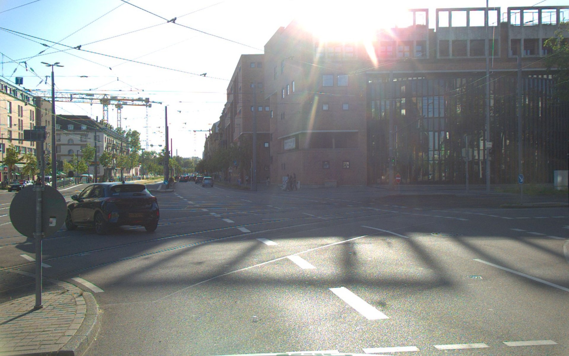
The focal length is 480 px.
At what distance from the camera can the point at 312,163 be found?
2256 inches

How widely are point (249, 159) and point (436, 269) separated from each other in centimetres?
5357

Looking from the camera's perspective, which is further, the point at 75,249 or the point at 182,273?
the point at 75,249

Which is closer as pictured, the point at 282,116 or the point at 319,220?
the point at 319,220

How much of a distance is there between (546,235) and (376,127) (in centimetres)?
4562

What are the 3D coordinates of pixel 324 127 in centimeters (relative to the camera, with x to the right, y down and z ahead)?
(422, -545, 5721)

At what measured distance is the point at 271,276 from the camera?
7.44m

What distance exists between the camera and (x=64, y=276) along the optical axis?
26.3 feet

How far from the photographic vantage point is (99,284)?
24.1 ft

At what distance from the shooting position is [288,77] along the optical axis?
6289 centimetres

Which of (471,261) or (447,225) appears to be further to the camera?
(447,225)

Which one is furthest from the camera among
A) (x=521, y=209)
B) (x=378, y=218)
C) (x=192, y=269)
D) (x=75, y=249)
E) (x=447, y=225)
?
(x=521, y=209)

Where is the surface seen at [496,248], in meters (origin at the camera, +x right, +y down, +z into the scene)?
(4.33, 1.46, 10.01)

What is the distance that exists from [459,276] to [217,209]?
55.3 feet

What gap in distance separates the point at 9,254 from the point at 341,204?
16.9 metres

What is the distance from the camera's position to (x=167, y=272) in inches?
316

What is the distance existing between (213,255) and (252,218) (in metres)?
8.13

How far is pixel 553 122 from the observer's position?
55.5 meters

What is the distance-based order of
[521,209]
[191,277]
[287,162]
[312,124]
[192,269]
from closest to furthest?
1. [191,277]
2. [192,269]
3. [521,209]
4. [312,124]
5. [287,162]

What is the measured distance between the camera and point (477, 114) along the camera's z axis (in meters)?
53.6

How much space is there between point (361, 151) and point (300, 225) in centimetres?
4273

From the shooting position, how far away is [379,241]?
1092 centimetres

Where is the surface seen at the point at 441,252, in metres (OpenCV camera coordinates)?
(2.98, 1.45, 9.39)
